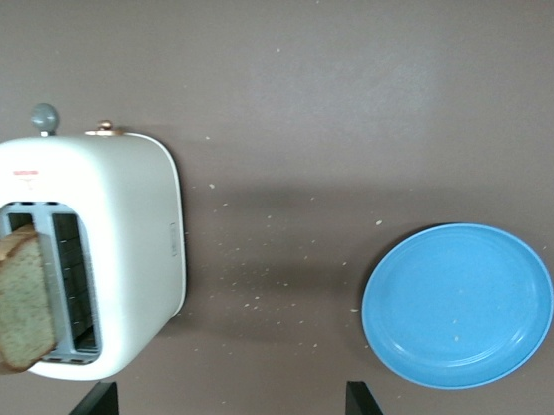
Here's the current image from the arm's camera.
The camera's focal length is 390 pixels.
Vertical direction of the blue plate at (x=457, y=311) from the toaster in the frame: down
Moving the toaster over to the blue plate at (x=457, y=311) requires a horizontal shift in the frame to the right.
